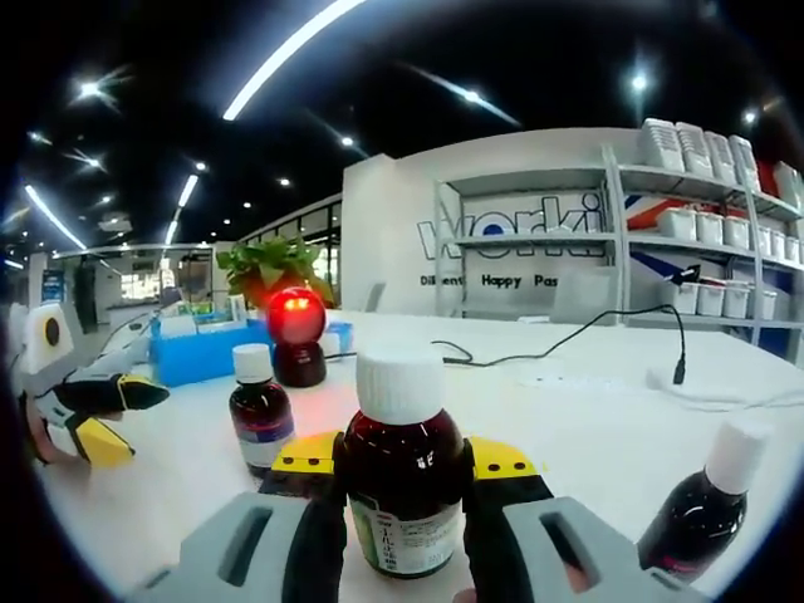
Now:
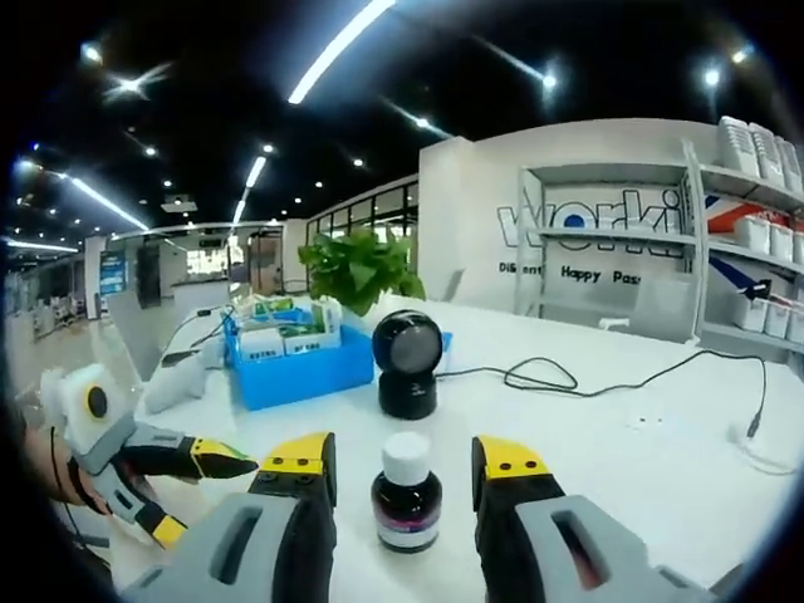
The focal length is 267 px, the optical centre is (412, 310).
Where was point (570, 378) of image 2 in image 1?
[465, 353]
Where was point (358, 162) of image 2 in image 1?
[285, 182]
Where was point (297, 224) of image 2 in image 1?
[225, 246]
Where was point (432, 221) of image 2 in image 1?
[355, 238]
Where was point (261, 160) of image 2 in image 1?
[194, 178]
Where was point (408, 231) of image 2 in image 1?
[334, 253]
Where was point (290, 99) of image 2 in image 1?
[224, 118]
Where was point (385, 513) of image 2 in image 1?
[239, 420]
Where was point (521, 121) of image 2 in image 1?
[442, 137]
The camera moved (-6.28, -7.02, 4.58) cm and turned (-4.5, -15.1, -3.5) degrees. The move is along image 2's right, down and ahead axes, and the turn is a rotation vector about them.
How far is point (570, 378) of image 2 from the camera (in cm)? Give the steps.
Same point in image 1: (465, 353)
Lens distortion: too large to triangulate
Depth: about 41.8 cm
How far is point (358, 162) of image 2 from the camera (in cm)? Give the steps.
Same point in image 1: (285, 182)
Lens distortion: too large to triangulate
Depth: about 390.4 cm
